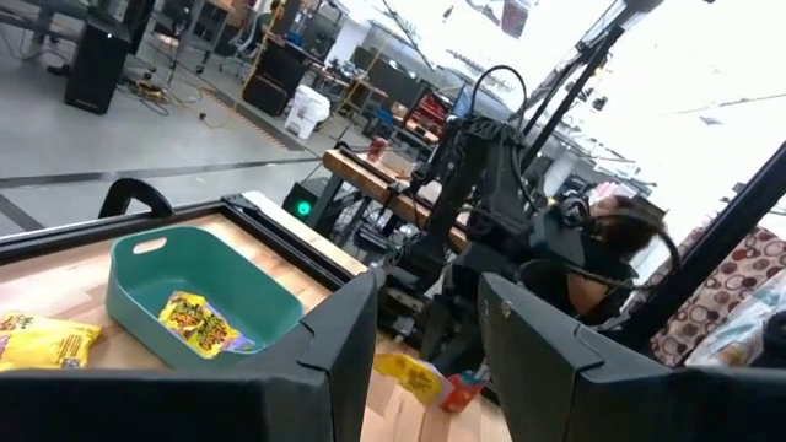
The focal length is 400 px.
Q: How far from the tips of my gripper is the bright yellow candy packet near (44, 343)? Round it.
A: 0.43 m
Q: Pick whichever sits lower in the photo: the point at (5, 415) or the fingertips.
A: the point at (5, 415)
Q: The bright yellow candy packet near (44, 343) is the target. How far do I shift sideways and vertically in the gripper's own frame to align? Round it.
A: left: 0.33 m; down: 0.17 m
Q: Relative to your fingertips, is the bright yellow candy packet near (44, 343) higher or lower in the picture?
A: lower
